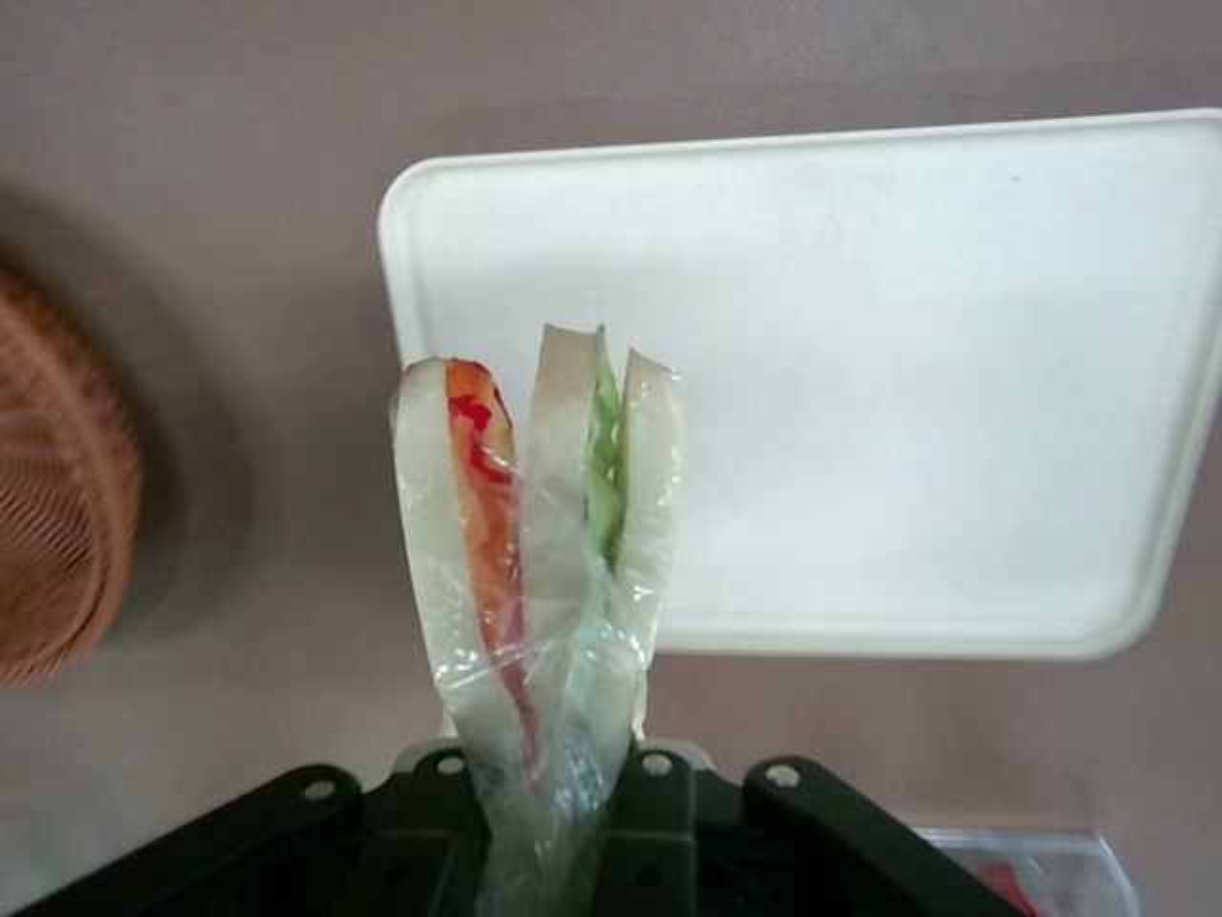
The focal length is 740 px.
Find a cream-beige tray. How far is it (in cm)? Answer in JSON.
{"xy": [917, 383], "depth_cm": 35.5}
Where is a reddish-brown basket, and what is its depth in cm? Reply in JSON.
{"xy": [48, 518], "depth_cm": 43.3}
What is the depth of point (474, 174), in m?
0.338
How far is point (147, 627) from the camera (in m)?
0.480
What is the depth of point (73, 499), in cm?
42.6
